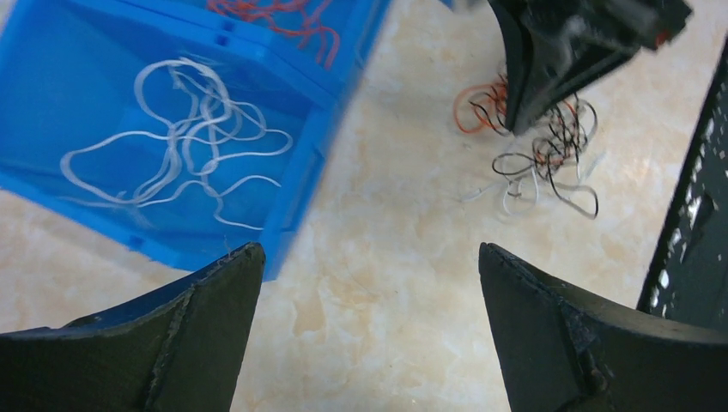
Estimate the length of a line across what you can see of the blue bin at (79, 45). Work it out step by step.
Physical size: about 15.0 cm
Opposite edges: (113, 238), (189, 24)
Size in the image = sqrt((189 - 113)^2 + (238 - 24)^2) = 227 px
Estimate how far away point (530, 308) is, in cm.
10.1
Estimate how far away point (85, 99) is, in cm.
32.4
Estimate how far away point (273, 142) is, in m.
0.341
